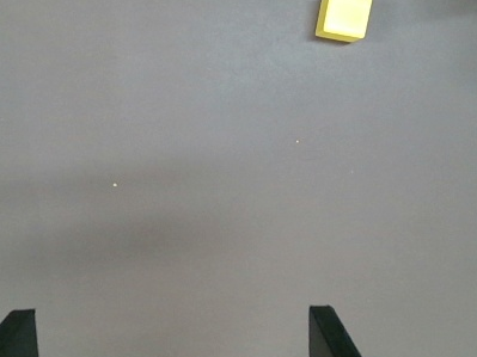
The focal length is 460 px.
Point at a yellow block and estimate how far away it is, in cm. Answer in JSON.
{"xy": [342, 19], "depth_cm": 52.8}
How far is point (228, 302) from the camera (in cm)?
62.7
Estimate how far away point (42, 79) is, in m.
0.60
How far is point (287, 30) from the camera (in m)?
0.58
